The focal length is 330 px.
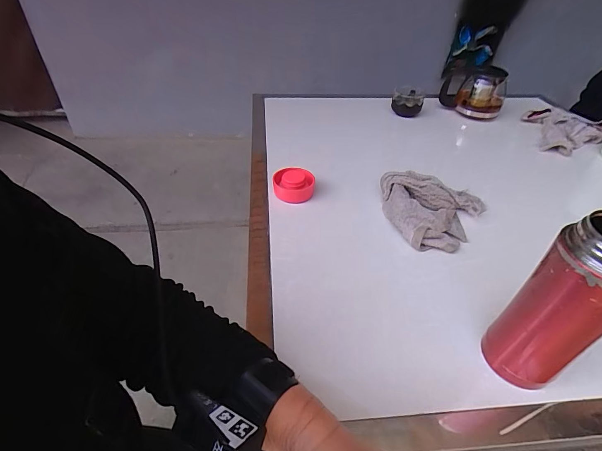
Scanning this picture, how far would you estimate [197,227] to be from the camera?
51.50 inches

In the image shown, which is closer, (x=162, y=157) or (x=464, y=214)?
(x=464, y=214)

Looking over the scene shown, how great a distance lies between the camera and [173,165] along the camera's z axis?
1.691 meters

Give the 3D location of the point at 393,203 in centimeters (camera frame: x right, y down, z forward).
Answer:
(14.4, -3.4, 50.9)

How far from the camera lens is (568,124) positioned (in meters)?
0.768

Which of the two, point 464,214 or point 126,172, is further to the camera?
point 126,172

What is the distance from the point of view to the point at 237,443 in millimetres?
213

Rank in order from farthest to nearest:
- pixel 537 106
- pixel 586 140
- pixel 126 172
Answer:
pixel 126 172, pixel 537 106, pixel 586 140

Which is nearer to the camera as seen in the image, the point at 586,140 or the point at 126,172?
the point at 586,140

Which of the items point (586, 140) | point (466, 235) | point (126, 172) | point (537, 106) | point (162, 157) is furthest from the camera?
point (162, 157)

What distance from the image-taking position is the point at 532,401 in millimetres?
322

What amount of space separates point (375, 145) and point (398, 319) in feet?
2.548

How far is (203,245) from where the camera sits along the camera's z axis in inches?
50.24

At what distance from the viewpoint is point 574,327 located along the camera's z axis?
10.52 inches

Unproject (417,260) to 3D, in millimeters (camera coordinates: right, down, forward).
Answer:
(163, 49, 462)

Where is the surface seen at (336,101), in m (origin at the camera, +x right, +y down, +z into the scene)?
(0.105, -0.367, 0.976)

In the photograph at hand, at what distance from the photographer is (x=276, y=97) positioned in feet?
3.167

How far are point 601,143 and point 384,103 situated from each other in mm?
501

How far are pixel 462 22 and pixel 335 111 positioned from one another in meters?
0.971

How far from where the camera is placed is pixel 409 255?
46.8cm

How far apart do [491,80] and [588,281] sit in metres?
0.729

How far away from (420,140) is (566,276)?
2.520 ft

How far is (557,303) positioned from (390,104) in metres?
0.730
